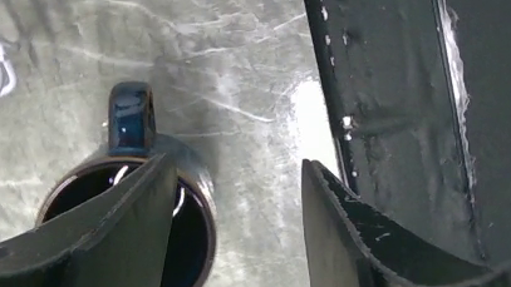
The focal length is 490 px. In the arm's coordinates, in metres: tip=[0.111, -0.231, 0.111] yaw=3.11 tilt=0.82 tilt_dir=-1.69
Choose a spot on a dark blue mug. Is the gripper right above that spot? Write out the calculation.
Dark blue mug: at (134, 139)
Going straight down, the gripper lands at: (228, 131)
Error right in the picture: about -0.036 m
Error up in the picture: about 0.005 m
Picture right, in the arm's axes = (cos(yaw), sin(yaw)) = (cos(3.11), sin(3.11)) = (-1.000, 0.032)
Picture up, in the arm's axes = (-sin(yaw), cos(yaw)) = (-0.032, -1.000)
Move = error right * picture right + error up * picture up = -0.036 * (-1.000, 0.032) + 0.005 * (-0.032, -1.000) = (0.036, -0.006) m
Goal = tip + move = (0.111, -0.231) + (0.036, -0.006) = (0.147, -0.237) m
Length of the move = sqrt(0.036^2 + (-0.006)^2) = 0.036 m
Lined up (within 0.02 m)? 0.036 >= 0.02, so no
